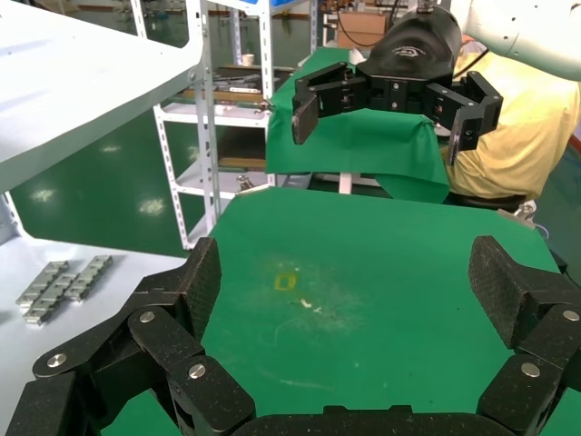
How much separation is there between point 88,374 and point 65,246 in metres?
0.869

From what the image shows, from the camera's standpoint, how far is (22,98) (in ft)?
1.442

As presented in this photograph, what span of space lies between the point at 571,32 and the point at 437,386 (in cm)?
45.8

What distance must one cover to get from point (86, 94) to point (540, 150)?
1252 mm

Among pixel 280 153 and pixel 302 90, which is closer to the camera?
pixel 302 90

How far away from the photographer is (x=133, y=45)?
573mm

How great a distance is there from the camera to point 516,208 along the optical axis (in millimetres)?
1359

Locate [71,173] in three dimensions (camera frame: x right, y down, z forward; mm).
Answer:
(-1419, -291, 2653)

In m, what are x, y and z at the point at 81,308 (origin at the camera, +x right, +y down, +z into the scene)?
(-0.363, 0.158, 0.706)

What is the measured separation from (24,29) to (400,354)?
703 millimetres

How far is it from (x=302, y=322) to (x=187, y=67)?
381mm

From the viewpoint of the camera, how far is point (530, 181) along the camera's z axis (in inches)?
49.45

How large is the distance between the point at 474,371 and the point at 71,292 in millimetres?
670

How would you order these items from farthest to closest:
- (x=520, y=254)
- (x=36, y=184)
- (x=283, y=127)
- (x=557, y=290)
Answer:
(x=36, y=184), (x=283, y=127), (x=520, y=254), (x=557, y=290)

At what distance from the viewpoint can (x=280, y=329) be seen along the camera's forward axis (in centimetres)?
52.2

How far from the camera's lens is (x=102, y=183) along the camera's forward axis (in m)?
2.546

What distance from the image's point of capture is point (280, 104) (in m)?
1.279

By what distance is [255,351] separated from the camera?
0.491 m

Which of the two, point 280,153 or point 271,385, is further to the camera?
point 280,153

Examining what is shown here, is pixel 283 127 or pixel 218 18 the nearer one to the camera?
pixel 283 127

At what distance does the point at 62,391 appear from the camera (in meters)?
0.086

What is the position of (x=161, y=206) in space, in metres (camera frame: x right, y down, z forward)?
(-0.744, -0.065, 2.338)

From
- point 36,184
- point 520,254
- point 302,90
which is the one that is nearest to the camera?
point 302,90
